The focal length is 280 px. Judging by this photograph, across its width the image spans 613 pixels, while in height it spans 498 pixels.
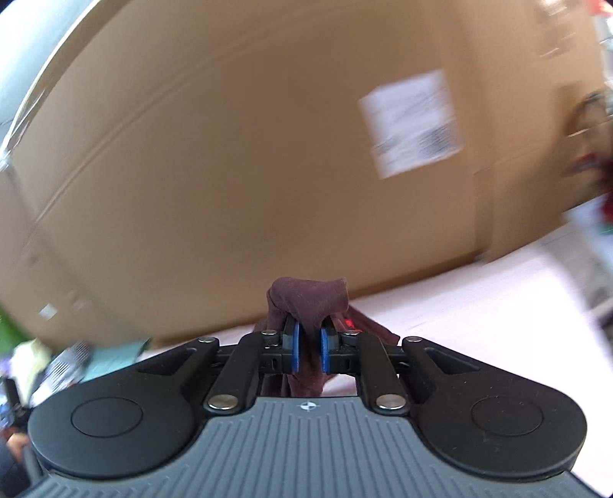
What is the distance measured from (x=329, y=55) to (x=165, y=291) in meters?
0.379

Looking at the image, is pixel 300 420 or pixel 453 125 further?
pixel 453 125

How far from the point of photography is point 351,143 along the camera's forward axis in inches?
9.64

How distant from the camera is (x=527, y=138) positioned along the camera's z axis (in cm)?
22.1

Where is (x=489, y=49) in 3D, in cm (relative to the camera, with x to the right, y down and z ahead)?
(16.1, -18.2, 16.7)

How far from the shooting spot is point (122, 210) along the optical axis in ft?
0.980

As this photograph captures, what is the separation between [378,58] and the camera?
0.625 feet

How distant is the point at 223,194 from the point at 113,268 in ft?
0.800

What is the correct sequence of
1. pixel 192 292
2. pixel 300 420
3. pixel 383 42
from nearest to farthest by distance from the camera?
pixel 300 420 < pixel 383 42 < pixel 192 292

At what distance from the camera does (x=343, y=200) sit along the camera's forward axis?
11.25 inches

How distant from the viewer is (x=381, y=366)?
0.074m

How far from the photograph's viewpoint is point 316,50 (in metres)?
0.189

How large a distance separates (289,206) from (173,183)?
4.98 inches

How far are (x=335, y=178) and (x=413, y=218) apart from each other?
0.327ft

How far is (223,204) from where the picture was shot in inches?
11.49

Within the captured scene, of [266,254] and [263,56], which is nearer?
[263,56]

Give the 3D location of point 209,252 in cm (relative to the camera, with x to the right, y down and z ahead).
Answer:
(-12.1, -0.2, 33.7)

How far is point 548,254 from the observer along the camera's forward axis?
283 millimetres

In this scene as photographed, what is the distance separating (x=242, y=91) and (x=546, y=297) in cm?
38.4

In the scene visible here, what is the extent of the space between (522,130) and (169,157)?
0.365 meters

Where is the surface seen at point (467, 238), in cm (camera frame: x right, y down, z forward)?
(19.5, -2.0, 31.6)

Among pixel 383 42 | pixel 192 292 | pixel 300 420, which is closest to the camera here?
pixel 300 420

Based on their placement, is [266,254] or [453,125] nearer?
[453,125]
